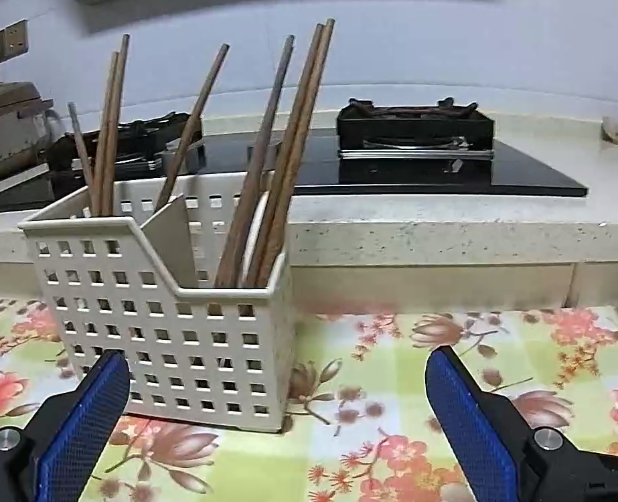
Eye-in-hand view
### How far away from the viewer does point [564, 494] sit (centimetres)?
5.7 cm

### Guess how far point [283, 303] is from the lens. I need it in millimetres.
238 mm

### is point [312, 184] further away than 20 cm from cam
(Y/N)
Y

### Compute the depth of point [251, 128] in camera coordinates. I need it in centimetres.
86.9 cm

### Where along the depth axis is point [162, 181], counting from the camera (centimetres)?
26.1 cm

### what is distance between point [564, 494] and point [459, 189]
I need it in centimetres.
34.9 cm

